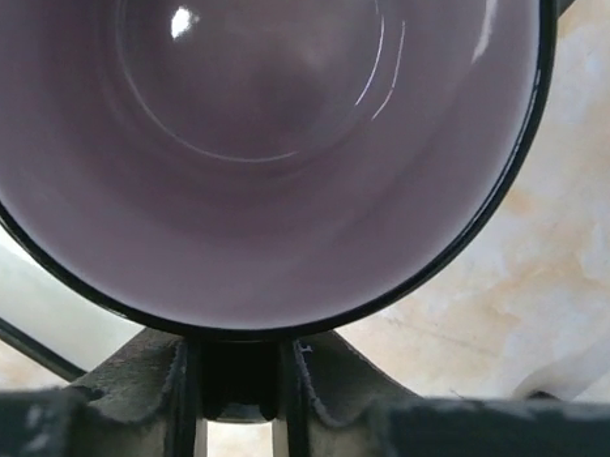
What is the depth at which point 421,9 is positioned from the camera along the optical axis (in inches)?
4.23

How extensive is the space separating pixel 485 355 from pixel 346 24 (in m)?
0.134

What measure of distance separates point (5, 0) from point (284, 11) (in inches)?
2.60

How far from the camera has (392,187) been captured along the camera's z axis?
0.344ft

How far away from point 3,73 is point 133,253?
0.116 ft

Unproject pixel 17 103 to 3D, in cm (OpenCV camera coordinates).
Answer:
(-4.6, -2.0, 8.7)

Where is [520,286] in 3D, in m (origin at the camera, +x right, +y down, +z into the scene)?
(0.073, 0.019, 0.199)

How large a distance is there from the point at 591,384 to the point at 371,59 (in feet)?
0.516

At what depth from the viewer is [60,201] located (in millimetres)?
91

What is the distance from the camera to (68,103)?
10.1 centimetres

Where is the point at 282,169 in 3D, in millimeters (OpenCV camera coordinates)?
(-5, -13, 127)

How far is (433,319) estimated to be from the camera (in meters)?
0.203

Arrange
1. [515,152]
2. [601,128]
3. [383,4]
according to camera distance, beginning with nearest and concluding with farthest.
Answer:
[515,152] < [383,4] < [601,128]

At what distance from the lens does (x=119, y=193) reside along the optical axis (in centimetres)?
10.3

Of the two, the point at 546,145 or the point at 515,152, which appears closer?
the point at 515,152

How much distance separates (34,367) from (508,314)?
17.2 centimetres

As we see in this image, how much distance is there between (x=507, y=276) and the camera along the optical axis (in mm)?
197

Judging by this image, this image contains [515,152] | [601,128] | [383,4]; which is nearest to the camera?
[515,152]

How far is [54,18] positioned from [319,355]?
0.242ft

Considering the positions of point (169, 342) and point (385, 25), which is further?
point (385, 25)

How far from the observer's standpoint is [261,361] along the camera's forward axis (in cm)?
9.4

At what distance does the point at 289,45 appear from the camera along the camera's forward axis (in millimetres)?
131
